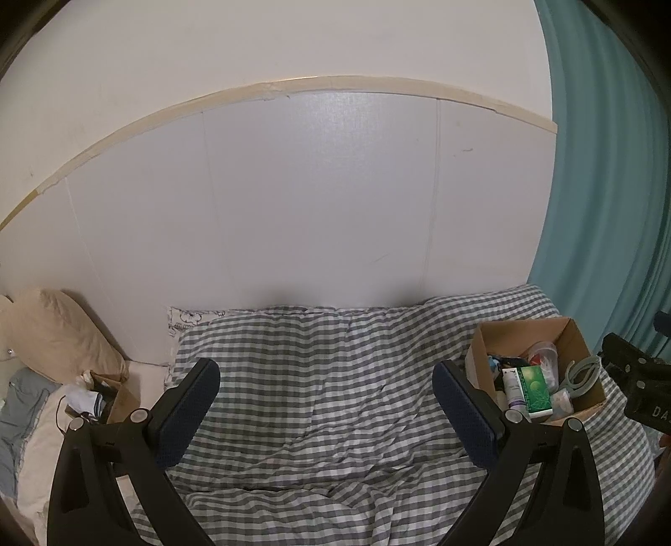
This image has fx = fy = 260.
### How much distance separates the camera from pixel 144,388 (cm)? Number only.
55

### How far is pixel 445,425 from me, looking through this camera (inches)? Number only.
13

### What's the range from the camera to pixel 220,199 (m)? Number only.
0.41

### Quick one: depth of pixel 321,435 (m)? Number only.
0.36

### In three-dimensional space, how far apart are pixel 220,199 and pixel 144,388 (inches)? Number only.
22

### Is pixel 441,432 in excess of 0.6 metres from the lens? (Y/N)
N

